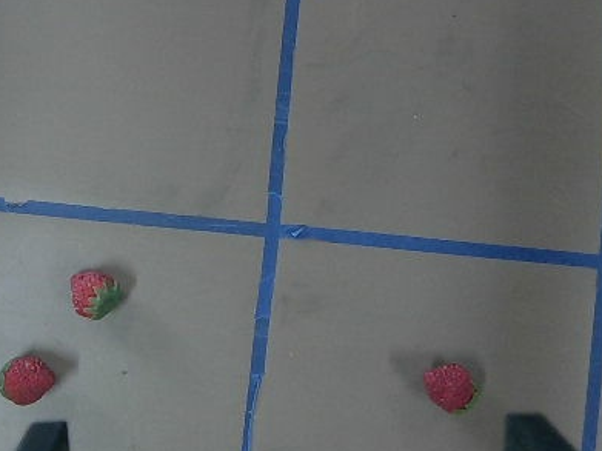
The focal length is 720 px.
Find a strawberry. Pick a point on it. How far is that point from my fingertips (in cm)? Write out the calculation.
Where the fingertips would meet: at (282, 435), depth ~ 16.0 cm
Strawberry: at (26, 379), depth ~ 47.8 cm
Ahead = object depth - fingertip depth = 47.8 - 16.0 = 31.8 cm
Right of the fingertips ~ -14.7 cm
Down from the fingertips ~ 7.7 cm
Total distance = sqrt(ahead**2 + right**2 + down**2) = sqrt(31.8**2 + (-14.7)**2 + 7.7**2) = 35.9 cm
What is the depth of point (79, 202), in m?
0.504
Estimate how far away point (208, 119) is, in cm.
50.5
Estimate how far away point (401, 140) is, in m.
0.505
